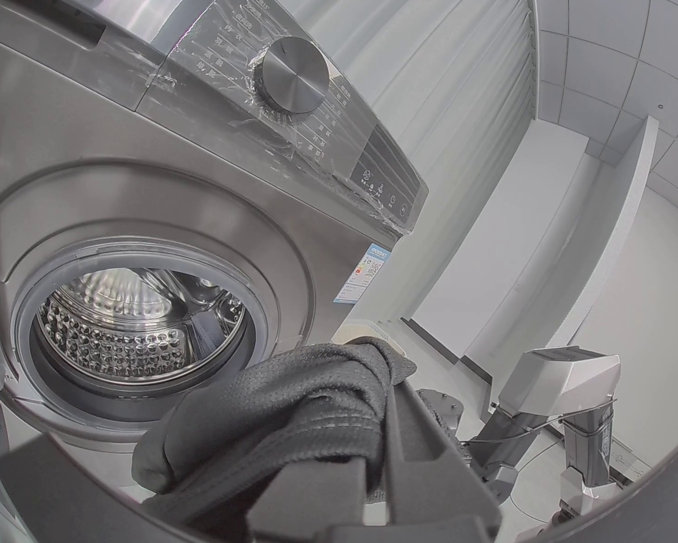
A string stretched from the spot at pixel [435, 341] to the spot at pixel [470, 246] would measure 1.1 m.
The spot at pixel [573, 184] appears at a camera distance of 1.7 m.
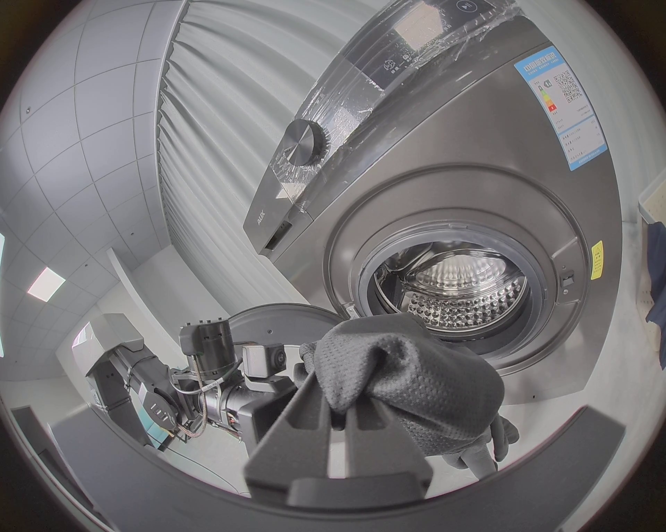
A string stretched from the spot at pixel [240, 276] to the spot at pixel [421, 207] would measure 2.1 m.
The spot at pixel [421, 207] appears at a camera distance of 0.2 m.
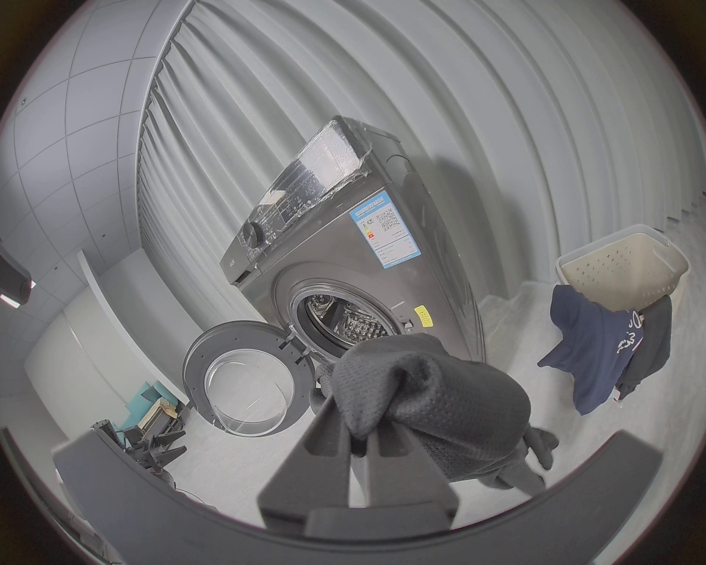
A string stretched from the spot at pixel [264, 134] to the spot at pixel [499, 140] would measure 1.0 m.
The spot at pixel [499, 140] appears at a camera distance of 0.5 m.
